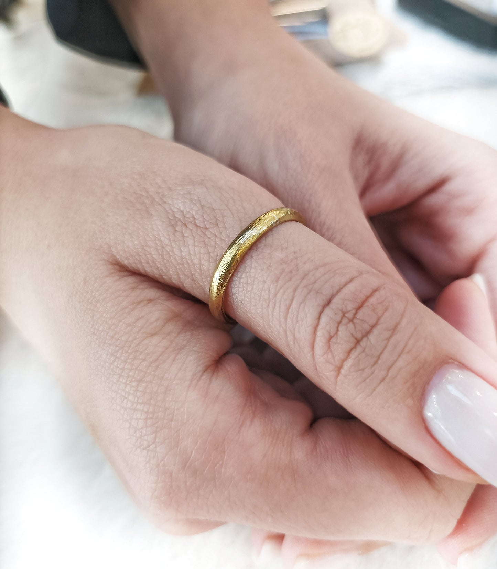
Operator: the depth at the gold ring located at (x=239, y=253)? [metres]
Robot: 0.110
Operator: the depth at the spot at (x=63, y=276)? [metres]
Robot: 0.119
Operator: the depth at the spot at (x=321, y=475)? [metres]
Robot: 0.114
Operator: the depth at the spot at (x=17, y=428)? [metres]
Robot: 0.144
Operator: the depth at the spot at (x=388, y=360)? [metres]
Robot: 0.104
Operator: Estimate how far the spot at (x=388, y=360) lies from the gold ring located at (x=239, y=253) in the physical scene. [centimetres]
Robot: 2.8
